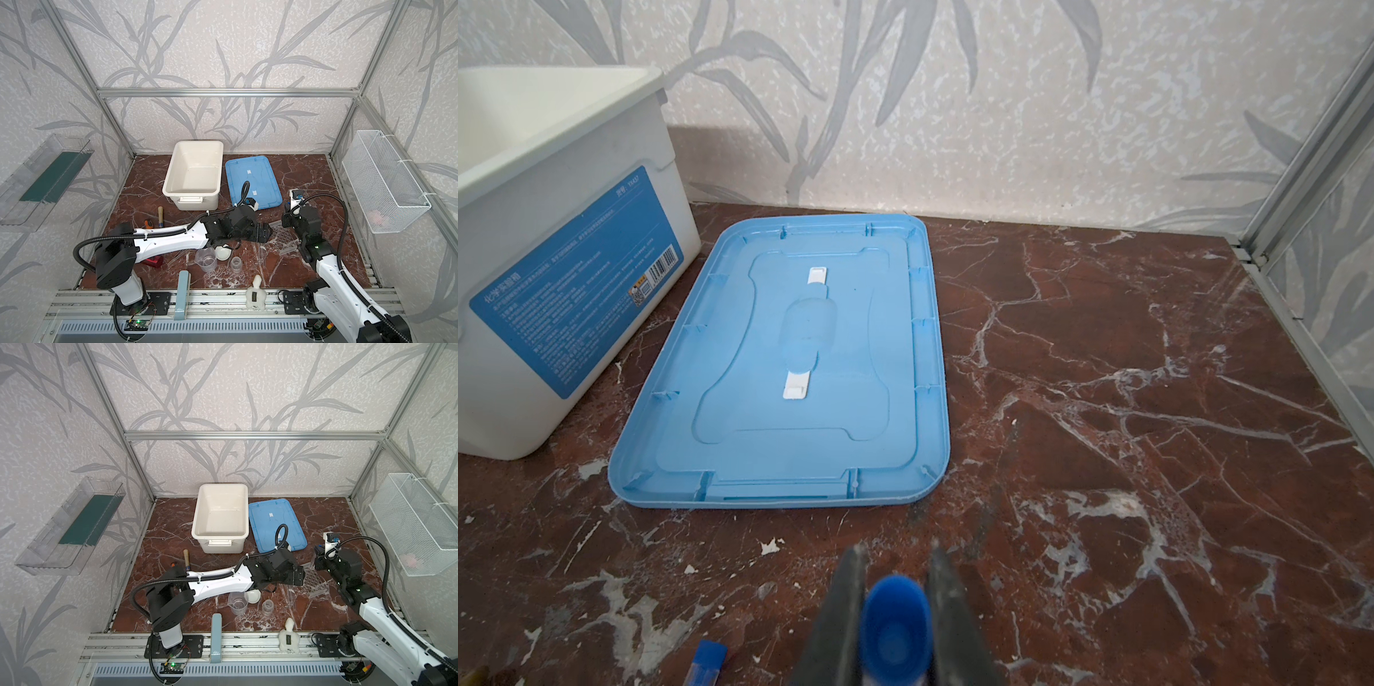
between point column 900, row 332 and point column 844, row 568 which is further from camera point column 900, row 332
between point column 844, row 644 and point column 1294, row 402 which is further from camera point column 1294, row 402
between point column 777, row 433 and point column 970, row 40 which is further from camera point column 970, row 40
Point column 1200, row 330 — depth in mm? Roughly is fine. 380 millimetres
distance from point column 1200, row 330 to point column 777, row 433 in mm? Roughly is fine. 389 millimetres
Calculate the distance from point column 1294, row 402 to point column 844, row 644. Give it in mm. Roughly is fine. 411 millimetres
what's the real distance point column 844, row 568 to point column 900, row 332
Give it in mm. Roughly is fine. 284 millimetres
